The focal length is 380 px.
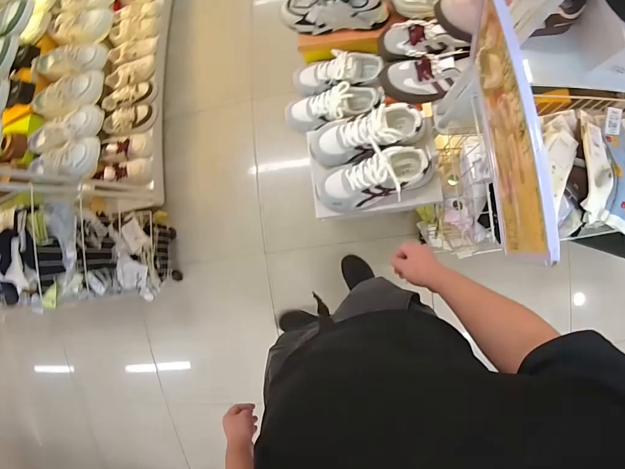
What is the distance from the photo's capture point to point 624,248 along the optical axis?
72.6 cm

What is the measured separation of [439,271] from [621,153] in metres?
0.496

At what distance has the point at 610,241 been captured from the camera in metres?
0.734

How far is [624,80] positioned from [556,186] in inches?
9.79

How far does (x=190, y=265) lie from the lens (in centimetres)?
168.2

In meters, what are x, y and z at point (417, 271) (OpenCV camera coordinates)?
(0.165, 0.058, 0.572)

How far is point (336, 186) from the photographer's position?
789mm

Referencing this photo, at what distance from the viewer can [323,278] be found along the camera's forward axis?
1464 mm

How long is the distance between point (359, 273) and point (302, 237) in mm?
257

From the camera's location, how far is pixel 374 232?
1380 mm

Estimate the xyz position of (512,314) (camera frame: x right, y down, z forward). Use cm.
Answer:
(24.2, 9.7, 40.2)

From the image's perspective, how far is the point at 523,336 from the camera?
374mm

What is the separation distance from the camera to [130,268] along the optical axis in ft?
3.893

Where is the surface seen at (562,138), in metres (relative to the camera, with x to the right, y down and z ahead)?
(0.477, -0.200, 0.595)

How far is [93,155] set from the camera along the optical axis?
0.917 meters
